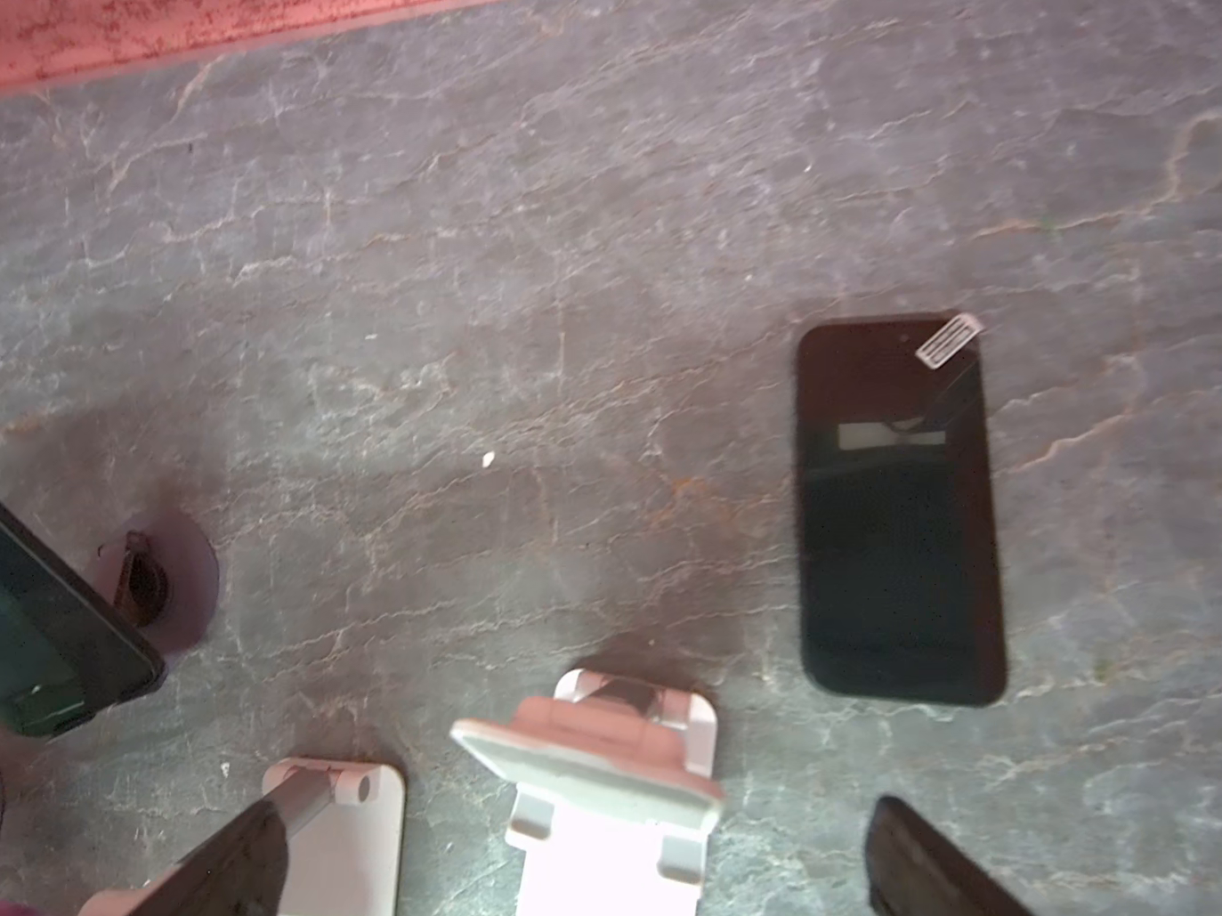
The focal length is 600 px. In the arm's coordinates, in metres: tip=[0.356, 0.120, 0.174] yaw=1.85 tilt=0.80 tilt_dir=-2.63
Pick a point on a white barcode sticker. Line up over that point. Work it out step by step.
White barcode sticker: pixel (959, 330)
Going straight down, the gripper lands at: (607, 795)
Error right in the picture: about 0.136 m
Error up in the picture: about 0.156 m
Picture right, in the arm's axes = (cos(yaw), sin(yaw)) = (cos(1.85), sin(1.85)) = (-0.276, 0.961)
Picture up, in the arm's axes = (-sin(yaw), cos(yaw)) = (-0.961, -0.276)
Move = error right * picture right + error up * picture up = 0.136 * (-0.276, 0.961) + 0.156 * (-0.961, -0.276) = (-0.187, 0.088) m
Target = tip + move = (0.356, 0.120) + (-0.187, 0.088) = (0.169, 0.208) m
Length of the move = sqrt((-0.187)^2 + 0.088^2) = 0.207 m
Lined up before moving (within 0.02 m)? 0.207 >= 0.02, so no
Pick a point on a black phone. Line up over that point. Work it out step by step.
Black phone: pixel (894, 472)
Going straight down, the gripper lands at: (607, 795)
Error right in the picture: about 0.104 m
Error up in the picture: about 0.101 m
Picture right, in the arm's axes = (cos(yaw), sin(yaw)) = (cos(1.85), sin(1.85)) = (-0.276, 0.961)
Picture up, in the arm's axes = (-sin(yaw), cos(yaw)) = (-0.961, -0.276)
Move = error right * picture right + error up * picture up = 0.104 * (-0.276, 0.961) + 0.101 * (-0.961, -0.276) = (-0.126, 0.072) m
Target = tip + move = (0.356, 0.120) + (-0.126, 0.072) = (0.230, 0.192) m
Length of the move = sqrt((-0.126)^2 + 0.072^2) = 0.145 m
Lined up before moving (within 0.02 m)? 0.145 >= 0.02, so no
